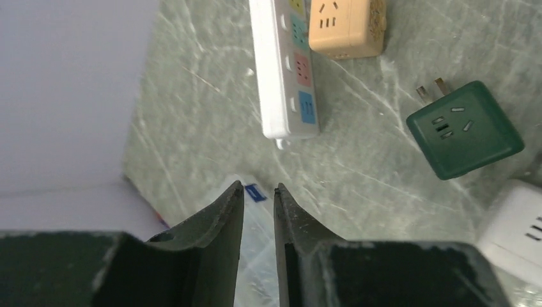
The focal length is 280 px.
Q: If I wanted my jaws lined up with the dark green cube socket located at 463,131, how far would I slide sideways?
A: 14.5cm to the right.
Q: If I wanted my jaws lined up with the white power strip located at 277,15, how far would I slide sideways?
A: 1.1cm to the right.
Q: Along the gripper's axis, how far is the white power strip located at 277,15 ahead of the jaws?
A: About 19.1cm.
Q: In the approach direction, what's the distance between the fingertips and the dark green cube socket located at 463,131?
A: About 5.8cm.
